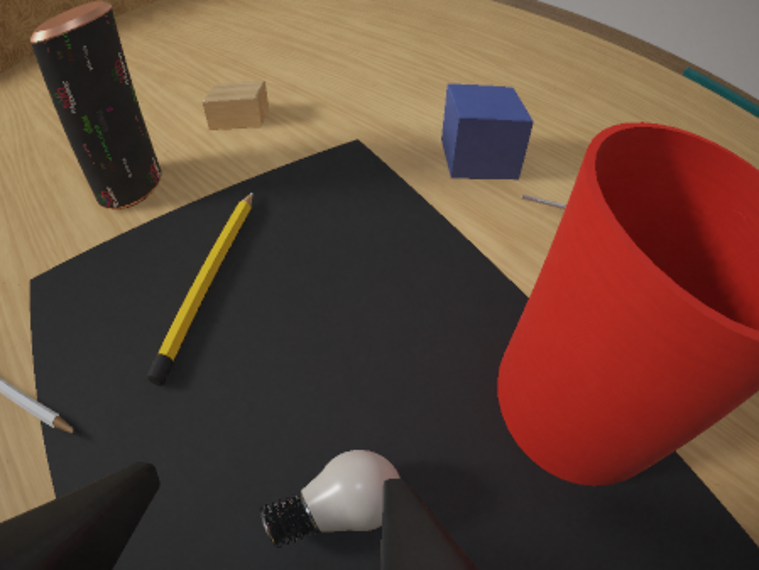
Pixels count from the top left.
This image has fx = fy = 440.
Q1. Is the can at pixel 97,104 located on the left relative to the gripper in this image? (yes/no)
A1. Yes.

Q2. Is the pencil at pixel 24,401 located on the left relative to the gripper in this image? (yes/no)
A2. Yes.

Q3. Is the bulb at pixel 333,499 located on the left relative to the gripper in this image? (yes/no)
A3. No.

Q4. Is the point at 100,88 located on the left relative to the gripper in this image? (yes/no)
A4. Yes.

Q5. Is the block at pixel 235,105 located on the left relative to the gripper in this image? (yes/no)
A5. Yes.

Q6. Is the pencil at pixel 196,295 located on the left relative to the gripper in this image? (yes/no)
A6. Yes.

